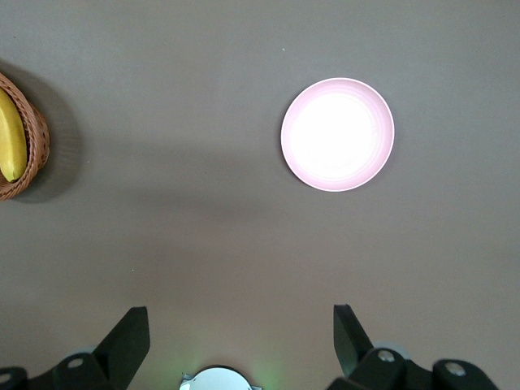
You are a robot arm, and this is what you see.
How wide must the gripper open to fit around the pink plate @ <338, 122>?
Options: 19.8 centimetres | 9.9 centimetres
19.8 centimetres
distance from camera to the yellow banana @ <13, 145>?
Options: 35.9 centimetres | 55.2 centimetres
55.2 centimetres
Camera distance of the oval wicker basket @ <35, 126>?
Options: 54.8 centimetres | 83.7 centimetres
54.8 centimetres
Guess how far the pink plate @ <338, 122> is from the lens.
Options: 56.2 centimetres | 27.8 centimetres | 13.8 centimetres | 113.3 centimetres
56.2 centimetres
